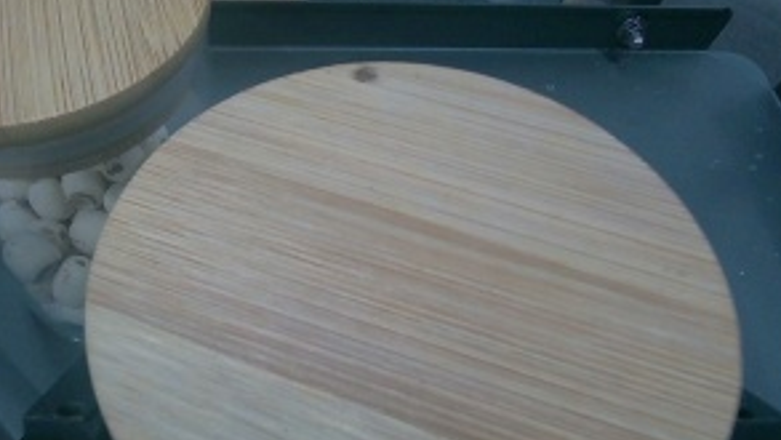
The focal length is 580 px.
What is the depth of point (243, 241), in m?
0.073
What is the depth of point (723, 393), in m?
0.064
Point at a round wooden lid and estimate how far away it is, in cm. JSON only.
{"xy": [411, 334], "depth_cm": 6.7}
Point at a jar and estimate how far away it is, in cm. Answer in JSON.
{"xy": [14, 81], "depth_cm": 9.0}
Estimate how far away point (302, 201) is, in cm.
7.5
